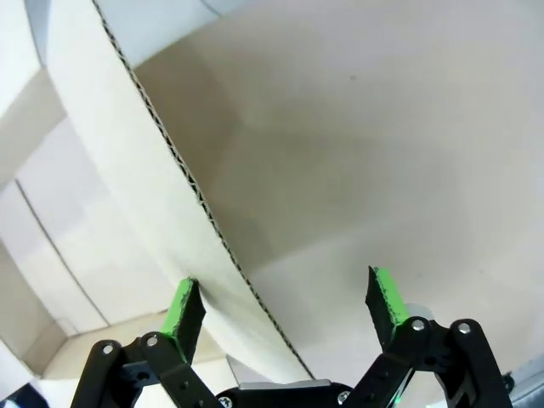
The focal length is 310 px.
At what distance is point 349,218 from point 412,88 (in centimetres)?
13.4

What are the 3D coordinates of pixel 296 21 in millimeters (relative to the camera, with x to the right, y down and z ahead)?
(20, -159, 229)

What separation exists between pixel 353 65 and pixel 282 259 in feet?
0.648

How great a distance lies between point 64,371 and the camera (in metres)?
0.309

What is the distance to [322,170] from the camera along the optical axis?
0.905ft

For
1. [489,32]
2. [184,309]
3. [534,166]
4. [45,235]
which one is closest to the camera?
[184,309]

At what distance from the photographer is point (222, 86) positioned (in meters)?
0.256

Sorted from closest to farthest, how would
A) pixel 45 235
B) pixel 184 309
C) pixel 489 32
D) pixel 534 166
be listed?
1. pixel 184 309
2. pixel 489 32
3. pixel 534 166
4. pixel 45 235

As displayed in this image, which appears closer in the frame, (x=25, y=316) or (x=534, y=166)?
(x=534, y=166)

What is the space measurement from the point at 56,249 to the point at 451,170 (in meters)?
0.468

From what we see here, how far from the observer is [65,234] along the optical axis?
1.065 ft

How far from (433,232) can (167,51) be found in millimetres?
311

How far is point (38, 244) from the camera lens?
1.109 feet

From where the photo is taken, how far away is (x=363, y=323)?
0.337 meters

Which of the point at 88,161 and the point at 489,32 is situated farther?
the point at 88,161

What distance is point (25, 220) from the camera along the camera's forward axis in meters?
0.326

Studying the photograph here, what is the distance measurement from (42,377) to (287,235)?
0.406 metres

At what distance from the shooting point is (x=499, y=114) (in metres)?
0.234

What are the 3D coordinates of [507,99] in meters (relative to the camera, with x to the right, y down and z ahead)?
(0.228, -0.107, 0.227)

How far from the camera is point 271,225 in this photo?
30.1 cm

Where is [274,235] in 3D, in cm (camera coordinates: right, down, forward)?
(0.2, 2.6, 30.5)

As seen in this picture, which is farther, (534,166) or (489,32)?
(534,166)

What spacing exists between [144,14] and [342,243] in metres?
0.294
